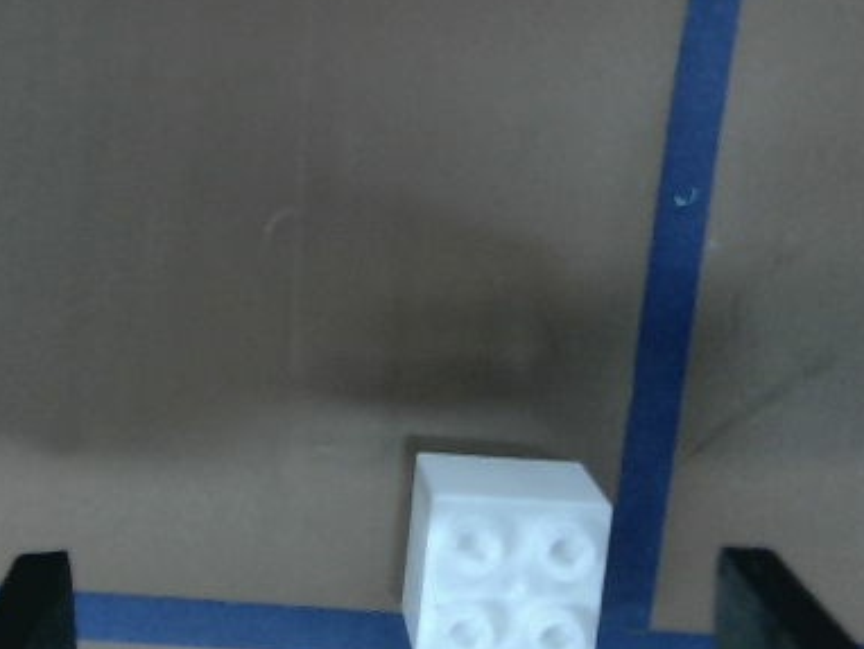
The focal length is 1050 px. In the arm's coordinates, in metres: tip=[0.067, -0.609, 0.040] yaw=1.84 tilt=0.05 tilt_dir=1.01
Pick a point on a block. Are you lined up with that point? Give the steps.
Block: at (510, 561)
Spot straight below the gripper: (377, 463)
Gap right in the picture ≈ 0.021 m
Gap up in the picture ≈ -0.010 m
Picture right, in the arm's axes = (cos(yaw), sin(yaw)) = (cos(1.84), sin(1.84)) = (-0.266, 0.964)
Picture up, in the arm's axes = (-sin(yaw), cos(yaw)) = (-0.964, -0.266)
Move = gap right * picture right + gap up * picture up = 0.021 * (-0.266, 0.964) + (-0.010) * (-0.964, -0.266) = (0.004, 0.023) m
Target = tip + move = (0.067, -0.609) + (0.004, 0.023) = (0.071, -0.586) m
Length of the move = sqrt(0.004^2 + 0.023^2) = 0.023 m
Lined up (within 0.02 m)? 0.023 >= 0.02, so no
